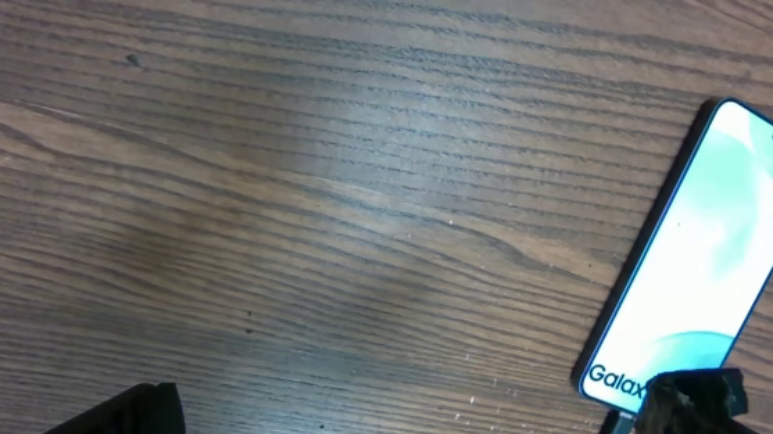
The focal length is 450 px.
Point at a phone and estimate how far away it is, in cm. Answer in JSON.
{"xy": [744, 179], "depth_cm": 21.6}
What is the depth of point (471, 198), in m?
0.202
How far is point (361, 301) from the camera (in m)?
0.200
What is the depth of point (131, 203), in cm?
17.6
